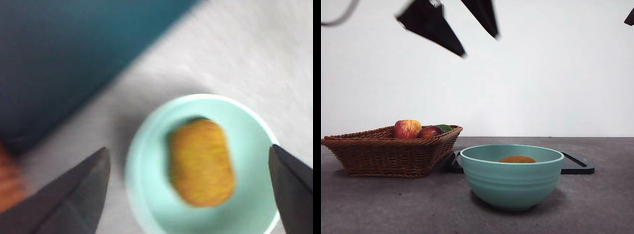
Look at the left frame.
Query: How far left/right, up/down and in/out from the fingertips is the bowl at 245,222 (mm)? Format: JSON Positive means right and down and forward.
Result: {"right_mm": 43, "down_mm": 136, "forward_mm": 108}
